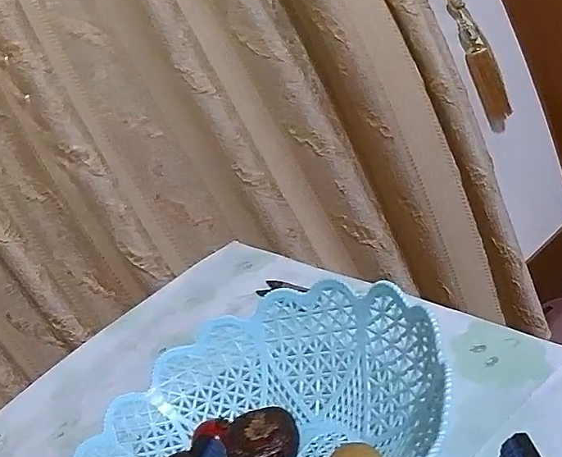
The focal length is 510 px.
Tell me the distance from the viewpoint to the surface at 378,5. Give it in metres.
about 0.854 metres
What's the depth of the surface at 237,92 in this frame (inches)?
about 33.0 inches
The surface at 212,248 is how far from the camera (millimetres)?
about 910 millimetres
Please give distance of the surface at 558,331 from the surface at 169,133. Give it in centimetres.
about 108.0 centimetres
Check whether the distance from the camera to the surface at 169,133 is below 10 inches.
nope
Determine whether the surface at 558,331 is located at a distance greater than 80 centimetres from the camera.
yep
